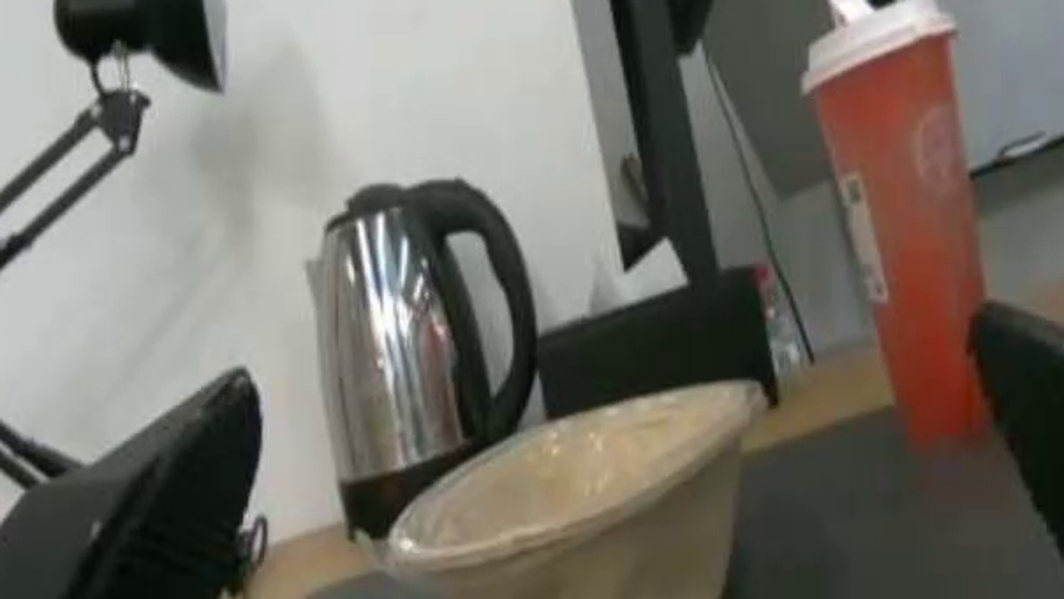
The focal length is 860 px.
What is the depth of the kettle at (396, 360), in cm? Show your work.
True size ≈ 19.3 cm
Endpoints: (322, 369), (533, 345)
Apparent size = √((533 - 322)² + (369 - 345)²) = 212 px
Distance from the camera = focal length × true size / apparent size = 860 × 19.3 / 212 = 78.3 cm
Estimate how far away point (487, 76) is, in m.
0.90
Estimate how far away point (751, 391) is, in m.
0.38
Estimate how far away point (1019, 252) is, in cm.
299.3
